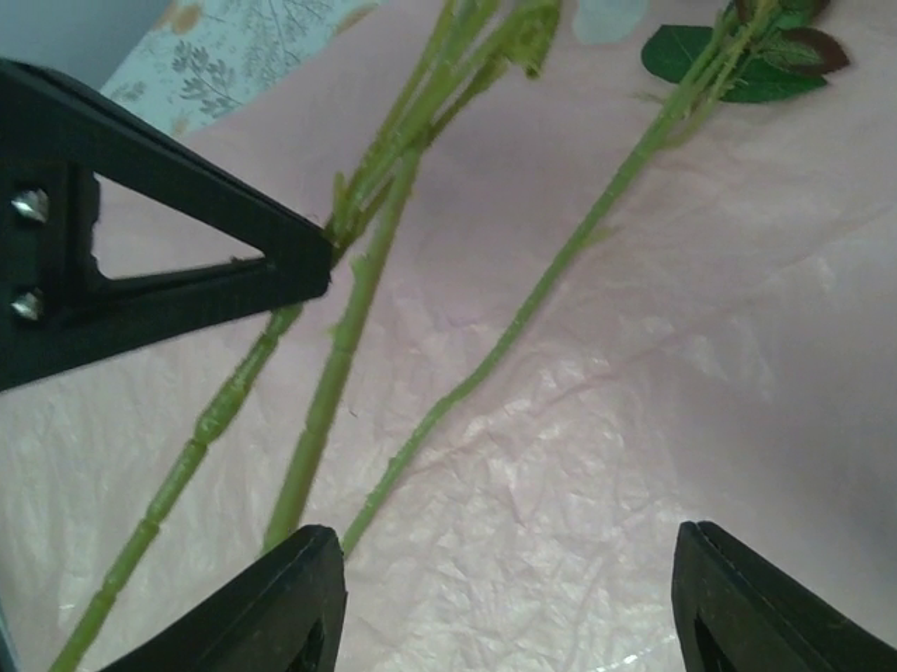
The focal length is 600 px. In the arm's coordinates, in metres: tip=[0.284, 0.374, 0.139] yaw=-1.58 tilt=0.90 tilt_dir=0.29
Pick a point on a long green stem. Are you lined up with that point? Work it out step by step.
Long green stem: pixel (705, 80)
Going straight down, the gripper lands at: (652, 576)
Gap right in the image ≈ 0.042 m
Gap up in the image ≈ 0.179 m
Image right, in the arm's axes = (cos(yaw), sin(yaw)) = (cos(-1.58), sin(-1.58)) = (-0.009, -1.000)
Image up, in the arm's axes = (-sin(yaw), cos(yaw)) = (1.000, -0.009)
Move = gap right × image right + gap up × image up = 0.042 × (-0.009, -1.000) + 0.179 × (1.000, -0.009) = (0.179, -0.044) m
Target = tip + move = (0.284, 0.374) + (0.179, -0.044) = (0.463, 0.330) m
Length of the move = √(0.179² + (-0.044)²) = 0.184 m
Lined up (within 0.02 m)? 0.184 ≥ 0.02, so no
